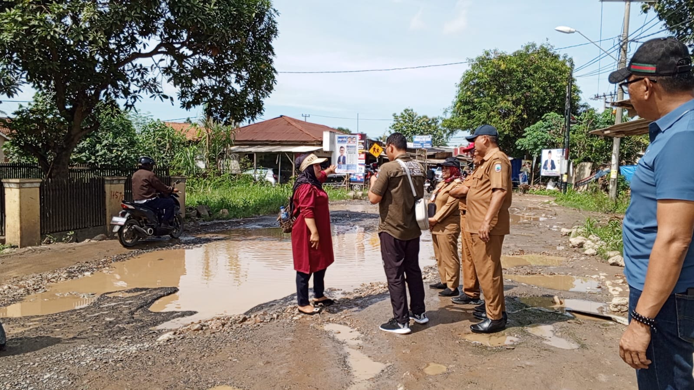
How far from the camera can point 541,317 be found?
496cm

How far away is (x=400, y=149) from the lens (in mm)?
4664

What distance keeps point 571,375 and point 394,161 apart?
2244 mm

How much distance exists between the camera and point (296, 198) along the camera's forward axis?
5188 mm

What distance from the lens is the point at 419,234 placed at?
4.74 metres

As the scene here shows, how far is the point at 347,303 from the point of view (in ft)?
18.5

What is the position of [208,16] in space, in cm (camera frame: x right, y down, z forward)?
(-274, -352, 992)

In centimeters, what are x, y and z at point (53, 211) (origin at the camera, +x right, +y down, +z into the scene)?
(-554, 30, 948)

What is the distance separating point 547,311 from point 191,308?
384cm

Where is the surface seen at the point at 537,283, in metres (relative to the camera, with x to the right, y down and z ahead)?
(2.50, 1.17, 6.60)

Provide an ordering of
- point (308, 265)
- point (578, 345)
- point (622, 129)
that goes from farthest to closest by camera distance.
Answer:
point (622, 129)
point (308, 265)
point (578, 345)

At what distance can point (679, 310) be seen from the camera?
1.93 m

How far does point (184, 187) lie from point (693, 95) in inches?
493

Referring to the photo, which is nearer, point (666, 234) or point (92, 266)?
point (666, 234)

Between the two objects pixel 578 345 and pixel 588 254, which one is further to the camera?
pixel 588 254

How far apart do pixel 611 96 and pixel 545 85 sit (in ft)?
12.4

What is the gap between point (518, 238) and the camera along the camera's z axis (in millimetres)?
11250

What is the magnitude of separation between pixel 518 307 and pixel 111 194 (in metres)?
8.69

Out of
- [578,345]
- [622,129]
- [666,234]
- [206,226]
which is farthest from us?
[206,226]

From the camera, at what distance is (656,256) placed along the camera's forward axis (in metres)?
1.88

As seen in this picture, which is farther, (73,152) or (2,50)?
(73,152)

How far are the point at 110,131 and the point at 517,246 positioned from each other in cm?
1292

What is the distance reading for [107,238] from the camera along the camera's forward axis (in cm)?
1031
